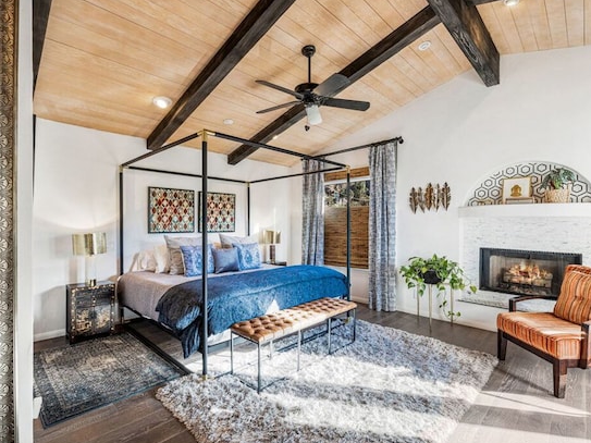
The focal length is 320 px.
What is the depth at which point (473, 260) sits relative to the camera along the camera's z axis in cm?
418

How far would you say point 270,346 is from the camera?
129 inches

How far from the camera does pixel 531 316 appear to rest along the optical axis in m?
2.90

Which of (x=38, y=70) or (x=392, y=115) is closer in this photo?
(x=38, y=70)

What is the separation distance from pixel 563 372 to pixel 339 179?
403cm

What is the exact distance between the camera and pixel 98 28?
8.70 ft

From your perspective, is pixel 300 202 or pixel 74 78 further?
pixel 300 202

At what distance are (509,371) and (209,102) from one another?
14.0ft

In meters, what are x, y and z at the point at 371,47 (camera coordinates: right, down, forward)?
(0.84, -1.89, 3.43)

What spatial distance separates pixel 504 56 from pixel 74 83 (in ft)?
15.9

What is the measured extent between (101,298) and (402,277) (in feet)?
13.1

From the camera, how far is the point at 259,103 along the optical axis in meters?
4.13

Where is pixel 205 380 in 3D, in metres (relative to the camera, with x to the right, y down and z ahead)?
(-0.75, 1.33, 2.71)

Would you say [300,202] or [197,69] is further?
[300,202]

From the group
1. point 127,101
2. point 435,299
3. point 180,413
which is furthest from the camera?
point 435,299

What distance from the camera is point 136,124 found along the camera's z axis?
420 centimetres

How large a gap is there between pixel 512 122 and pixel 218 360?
14.1 ft

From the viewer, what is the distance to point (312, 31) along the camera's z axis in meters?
3.05

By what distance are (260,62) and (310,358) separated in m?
3.07

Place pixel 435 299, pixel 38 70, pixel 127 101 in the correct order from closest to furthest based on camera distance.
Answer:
pixel 38 70 < pixel 127 101 < pixel 435 299

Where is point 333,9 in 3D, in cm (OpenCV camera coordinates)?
(35, -191, 286)

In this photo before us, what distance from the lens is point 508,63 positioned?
3810mm

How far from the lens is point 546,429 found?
2.02 metres
